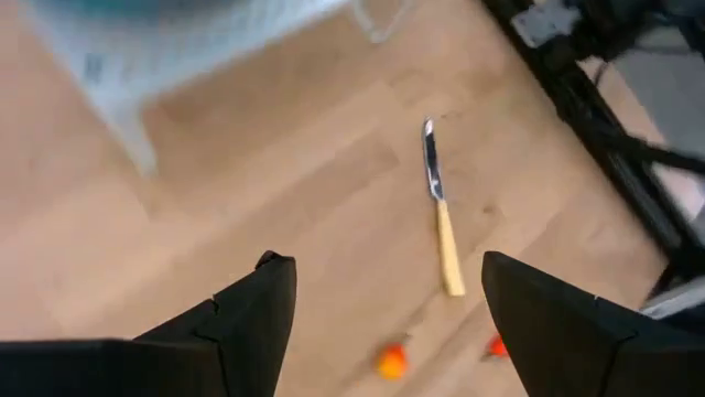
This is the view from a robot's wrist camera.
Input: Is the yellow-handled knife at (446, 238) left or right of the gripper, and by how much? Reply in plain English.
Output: My estimate is 0.094 metres to the right.
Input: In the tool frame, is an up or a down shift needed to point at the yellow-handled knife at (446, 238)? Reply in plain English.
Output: It's down in the gripper's frame.
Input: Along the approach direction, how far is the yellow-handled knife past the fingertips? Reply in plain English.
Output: Roughly 0.276 metres.
